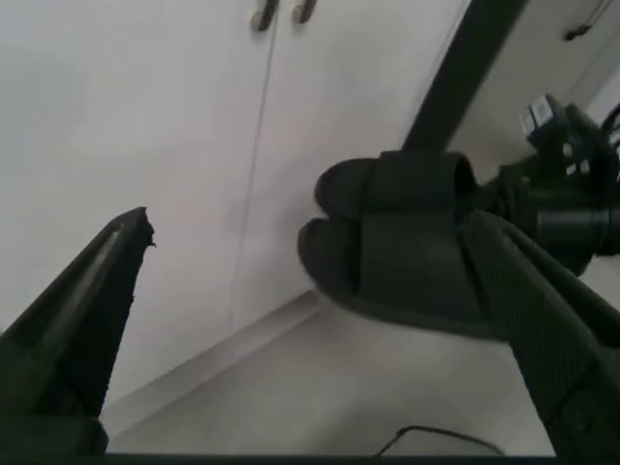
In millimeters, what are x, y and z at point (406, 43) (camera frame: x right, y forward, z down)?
(86, 388, -172)

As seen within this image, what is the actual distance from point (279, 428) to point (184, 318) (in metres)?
0.401

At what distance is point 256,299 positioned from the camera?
1.557 ft

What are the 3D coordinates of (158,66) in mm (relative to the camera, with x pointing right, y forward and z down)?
(-82, 220, -90)

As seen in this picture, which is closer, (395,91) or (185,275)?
(185,275)

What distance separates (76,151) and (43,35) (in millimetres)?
59

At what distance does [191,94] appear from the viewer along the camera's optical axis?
0.808 ft

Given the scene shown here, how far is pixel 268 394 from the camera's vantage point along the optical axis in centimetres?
72.8

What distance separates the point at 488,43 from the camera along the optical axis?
45.8 cm

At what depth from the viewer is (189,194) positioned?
0.960ft

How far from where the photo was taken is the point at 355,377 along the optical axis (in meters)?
0.788

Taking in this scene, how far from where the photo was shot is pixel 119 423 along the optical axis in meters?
0.418

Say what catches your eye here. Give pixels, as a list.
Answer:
- black slippers (394,246)

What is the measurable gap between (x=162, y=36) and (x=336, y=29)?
145 millimetres

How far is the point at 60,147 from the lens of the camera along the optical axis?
0.203m

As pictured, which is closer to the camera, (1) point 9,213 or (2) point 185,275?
(1) point 9,213

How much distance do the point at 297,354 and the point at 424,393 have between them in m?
0.248

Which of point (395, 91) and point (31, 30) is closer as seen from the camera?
point (31, 30)
